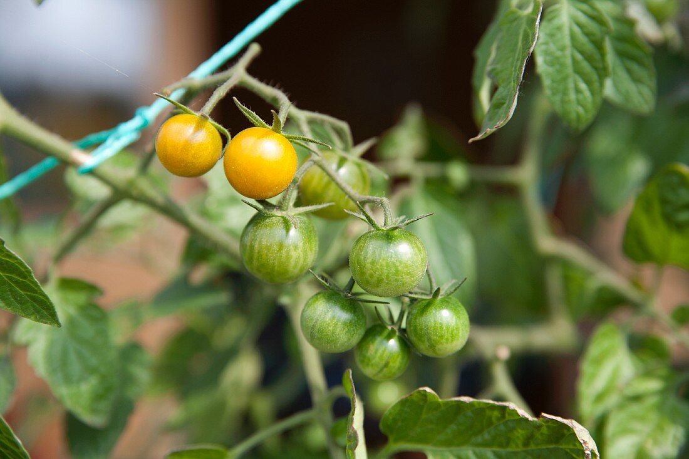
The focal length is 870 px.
The green leaf at (76, 353) has a depth from the camera of 37.4 cm.
The green tomato at (278, 247) and the point at (649, 197) are 18.5 cm apart.
The estimated depth of the tomato calyx at (277, 124) from the camera is 27.1 cm.
The distance from the camera to the green tomato at (278, 247) is 28.3 cm.
Ranking the point at (649, 197) and the cherry tomato cluster at (299, 242) by depth, the farther comes out as the point at (649, 197).
The range from the camera to the ripe yellow tomato at (260, 163) is 26.4 cm.
Comparing how far the point at (651, 131) and the point at (651, 196) are from the camera, the farther is the point at (651, 131).
